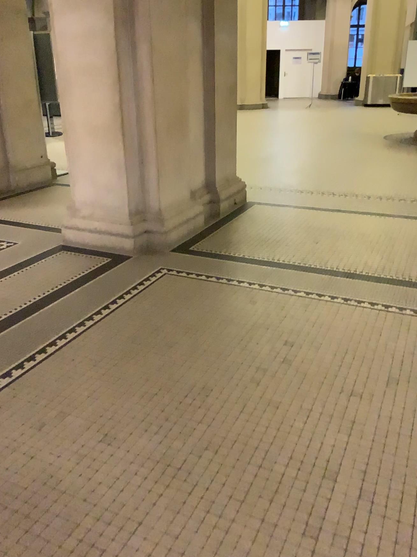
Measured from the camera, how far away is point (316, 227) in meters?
4.54

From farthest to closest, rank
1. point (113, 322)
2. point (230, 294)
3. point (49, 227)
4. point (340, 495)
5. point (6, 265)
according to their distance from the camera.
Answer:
point (49, 227)
point (6, 265)
point (230, 294)
point (113, 322)
point (340, 495)

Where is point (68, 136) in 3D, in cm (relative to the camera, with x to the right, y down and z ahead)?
(-112, -114, 403)

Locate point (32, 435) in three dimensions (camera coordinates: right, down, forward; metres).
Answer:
(-0.70, 0.62, 2.04)

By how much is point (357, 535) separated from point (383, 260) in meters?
2.50

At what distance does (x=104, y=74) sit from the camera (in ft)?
11.9

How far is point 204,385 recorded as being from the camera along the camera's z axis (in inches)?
92.8

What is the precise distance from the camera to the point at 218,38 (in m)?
4.57

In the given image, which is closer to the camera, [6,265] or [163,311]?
[163,311]

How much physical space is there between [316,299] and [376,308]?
360mm

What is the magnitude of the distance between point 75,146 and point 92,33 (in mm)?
847

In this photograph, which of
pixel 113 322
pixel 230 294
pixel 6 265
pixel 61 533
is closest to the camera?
pixel 61 533

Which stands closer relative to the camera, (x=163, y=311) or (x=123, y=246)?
(x=163, y=311)

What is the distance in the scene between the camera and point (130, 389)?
233 cm

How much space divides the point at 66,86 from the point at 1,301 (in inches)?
68.5

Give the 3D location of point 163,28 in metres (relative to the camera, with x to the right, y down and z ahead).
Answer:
(-0.34, -1.88, 3.76)

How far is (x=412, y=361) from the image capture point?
2.52m

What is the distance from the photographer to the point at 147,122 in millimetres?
3787

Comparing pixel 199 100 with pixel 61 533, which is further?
pixel 199 100

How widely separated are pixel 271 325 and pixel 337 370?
541 millimetres

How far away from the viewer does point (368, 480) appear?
1.81 meters

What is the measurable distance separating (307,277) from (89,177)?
189cm

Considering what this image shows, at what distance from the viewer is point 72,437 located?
2.03 metres
